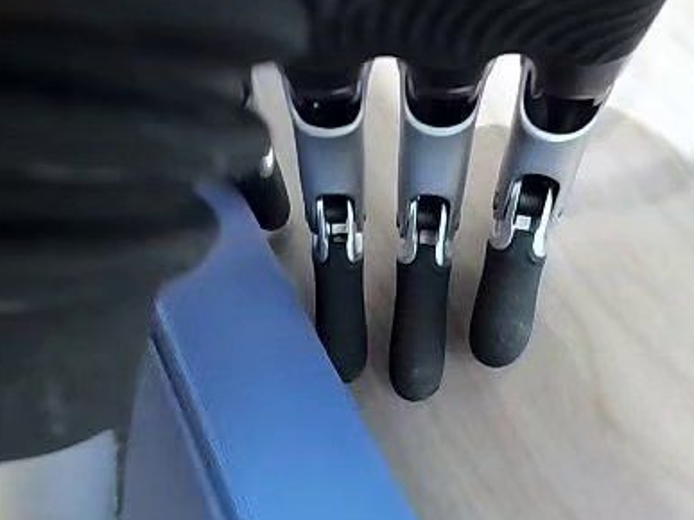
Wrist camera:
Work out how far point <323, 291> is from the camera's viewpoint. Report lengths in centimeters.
15.1 cm
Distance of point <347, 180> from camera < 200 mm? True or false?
true
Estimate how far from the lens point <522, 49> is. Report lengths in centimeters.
9.0 cm
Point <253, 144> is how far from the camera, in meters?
0.066 m
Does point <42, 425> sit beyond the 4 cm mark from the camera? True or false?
true
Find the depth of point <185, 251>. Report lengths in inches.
2.5 in
